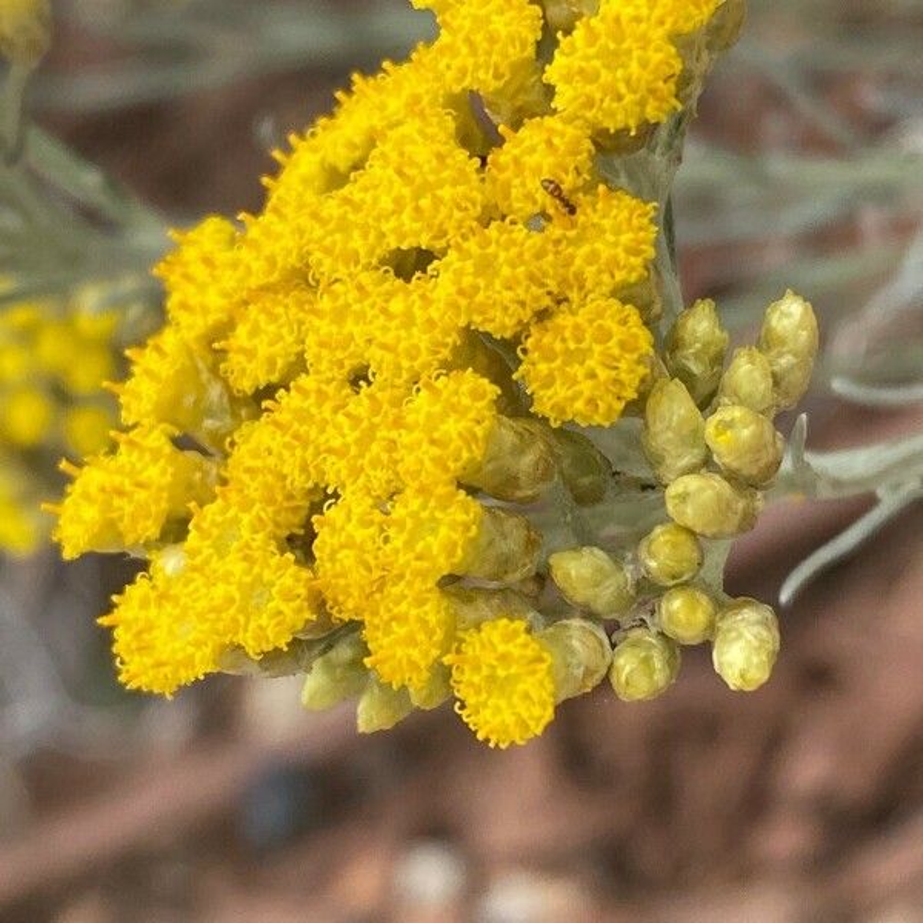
the cluster of buds @ (700, 502) range from camera (cm):
7.2
the small yellow floret @ (131, 493) distance from lens (cm):
7.7
straight-line distance the cluster of buds @ (700, 502) to the small yellow floret @ (131, 493) (cm):
2.0
pixel (514, 279) depth value (cm):
7.1
pixel (514, 385) camera depth (cm):
7.5
camera depth of pixel (333, 685) (cm):
7.5
